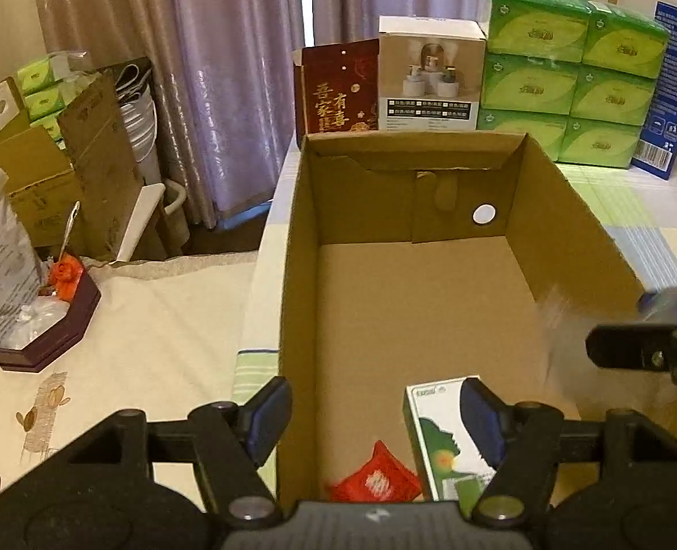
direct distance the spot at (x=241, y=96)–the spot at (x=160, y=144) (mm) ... 344
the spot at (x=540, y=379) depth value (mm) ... 309
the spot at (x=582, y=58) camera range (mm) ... 428
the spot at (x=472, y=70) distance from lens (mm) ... 465
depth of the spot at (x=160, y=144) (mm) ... 1434
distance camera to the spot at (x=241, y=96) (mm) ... 1445
